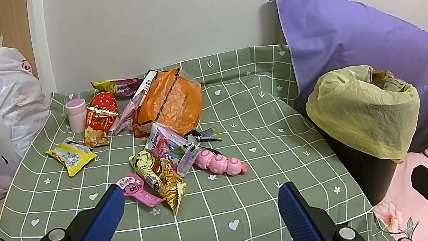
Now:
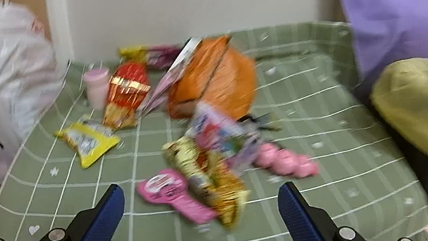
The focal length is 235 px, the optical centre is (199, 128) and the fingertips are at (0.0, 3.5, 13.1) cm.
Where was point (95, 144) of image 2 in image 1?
[77, 159]
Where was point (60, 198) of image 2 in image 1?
[53, 200]
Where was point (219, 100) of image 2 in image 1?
[171, 120]
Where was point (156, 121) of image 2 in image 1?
[124, 140]
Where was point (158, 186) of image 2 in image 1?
[123, 185]
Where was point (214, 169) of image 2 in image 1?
[164, 171]
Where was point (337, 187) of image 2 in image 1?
[267, 181]
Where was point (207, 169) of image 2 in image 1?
[160, 171]
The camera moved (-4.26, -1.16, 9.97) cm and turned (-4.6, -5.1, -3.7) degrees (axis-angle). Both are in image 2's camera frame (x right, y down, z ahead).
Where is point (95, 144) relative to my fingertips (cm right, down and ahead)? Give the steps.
Match in image 1: (77, 159)
Lens distortion: too large to triangulate
Depth ≈ 29.8 cm
Right of the camera ≈ -14.3 cm
Down from the camera ≈ 2.2 cm
Offset = (right, down, depth) - fingertips = (-14.3, 2.2, 29.8) - (0.0, 3.5, 13.1) = (-14.3, -1.3, 16.7) cm
Between the fingers? no
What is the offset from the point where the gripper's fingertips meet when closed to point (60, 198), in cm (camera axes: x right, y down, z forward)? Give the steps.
Match in image 1: (53, 200)
Lens distortion: significant, but it mostly cancels in the depth
With the camera's turn undone = (53, 200) rotated by (4.6, 5.1, 3.7) degrees = (80, 169)
Parallax in y = 169 - 198 = -29 px
Pixels from centre = 169 - 128 = 41 px
Depth = (focal length * move down - pixels from centre * move ahead) / parallax = (235 * (-1.16) - 41 * 9.97) / (-29) = (-272.6 - 408.77) / (-29) = -681.37 / (-29) = 23.5 cm
Right of the camera ≈ -16.7 cm
Down from the camera ≈ 8.3 cm
Offset = (right, down, depth) - fingertips = (-16.7, 8.3, 23.5) - (0.0, 3.5, 13.1) = (-16.7, 4.8, 10.4) cm
Between the fingers? no
